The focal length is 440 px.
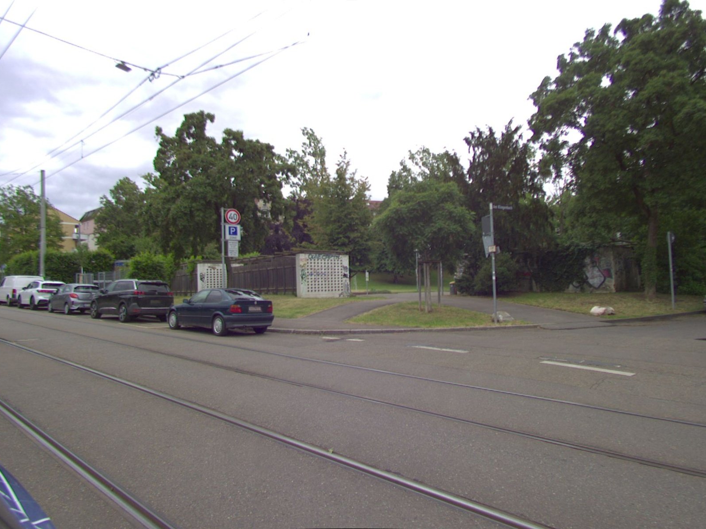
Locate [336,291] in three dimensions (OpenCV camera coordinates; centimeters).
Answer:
(-103, 157, 2676)

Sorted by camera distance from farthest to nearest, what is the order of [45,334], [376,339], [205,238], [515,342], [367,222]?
[367,222], [205,238], [45,334], [376,339], [515,342]

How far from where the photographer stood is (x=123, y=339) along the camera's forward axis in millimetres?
12601

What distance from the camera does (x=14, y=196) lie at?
4908 cm

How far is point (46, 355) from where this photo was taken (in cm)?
980

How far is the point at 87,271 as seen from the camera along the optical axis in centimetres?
3767

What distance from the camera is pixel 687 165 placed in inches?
633

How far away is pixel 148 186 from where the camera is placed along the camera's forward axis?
7634 cm

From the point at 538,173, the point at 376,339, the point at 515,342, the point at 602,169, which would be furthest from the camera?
the point at 538,173

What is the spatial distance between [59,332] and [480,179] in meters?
20.3

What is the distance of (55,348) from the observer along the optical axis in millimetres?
11118

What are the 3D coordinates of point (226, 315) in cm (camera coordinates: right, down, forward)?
(-360, 141, 1255)

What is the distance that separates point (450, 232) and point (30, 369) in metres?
11.8

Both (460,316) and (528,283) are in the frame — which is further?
(528,283)

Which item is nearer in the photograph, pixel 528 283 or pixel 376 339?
pixel 376 339

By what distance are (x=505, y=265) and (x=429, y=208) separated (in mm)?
8395

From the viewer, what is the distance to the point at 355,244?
3393 cm

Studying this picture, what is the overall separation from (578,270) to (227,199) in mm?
18534

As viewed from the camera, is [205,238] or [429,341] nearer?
[429,341]

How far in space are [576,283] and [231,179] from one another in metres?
18.0

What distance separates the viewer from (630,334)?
11.9 metres

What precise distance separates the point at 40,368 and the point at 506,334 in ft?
36.6

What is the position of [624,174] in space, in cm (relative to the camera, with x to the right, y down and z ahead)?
(1097, -353, 1773)
